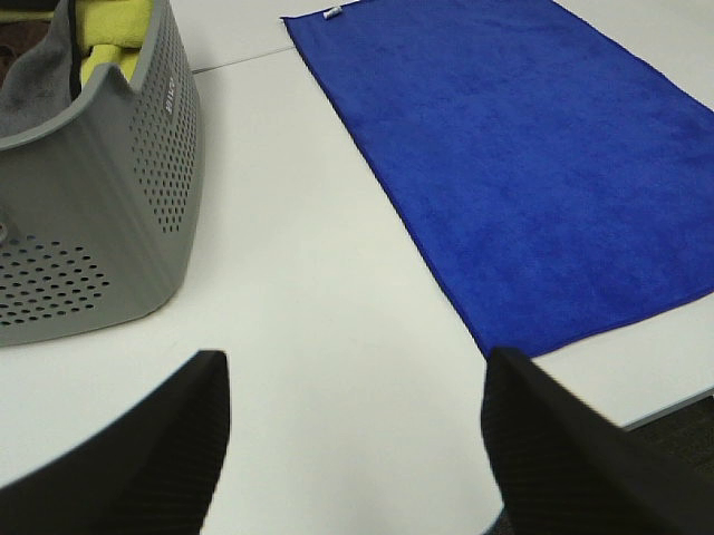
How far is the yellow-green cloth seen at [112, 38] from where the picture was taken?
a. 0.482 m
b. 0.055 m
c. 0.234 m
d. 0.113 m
a
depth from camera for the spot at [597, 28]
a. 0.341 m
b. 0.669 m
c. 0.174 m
b
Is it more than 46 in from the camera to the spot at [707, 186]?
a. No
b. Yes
a
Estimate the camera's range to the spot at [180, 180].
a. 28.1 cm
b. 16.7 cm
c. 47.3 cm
c
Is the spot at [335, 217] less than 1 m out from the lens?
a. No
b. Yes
b
